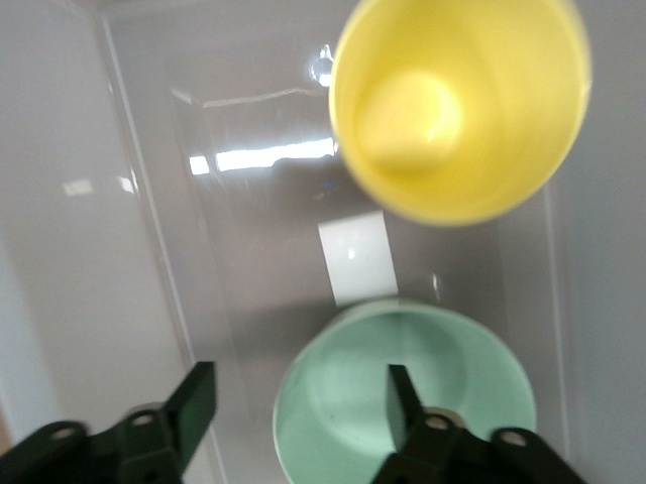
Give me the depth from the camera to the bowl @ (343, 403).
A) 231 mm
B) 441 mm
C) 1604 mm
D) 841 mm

A)

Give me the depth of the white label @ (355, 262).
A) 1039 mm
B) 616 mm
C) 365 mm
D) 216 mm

D)

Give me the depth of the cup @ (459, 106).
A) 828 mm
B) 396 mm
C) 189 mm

C)

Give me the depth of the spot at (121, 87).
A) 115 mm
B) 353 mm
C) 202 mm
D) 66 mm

C)

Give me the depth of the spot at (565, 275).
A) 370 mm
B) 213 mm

B)

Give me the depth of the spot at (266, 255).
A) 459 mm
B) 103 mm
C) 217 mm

C)

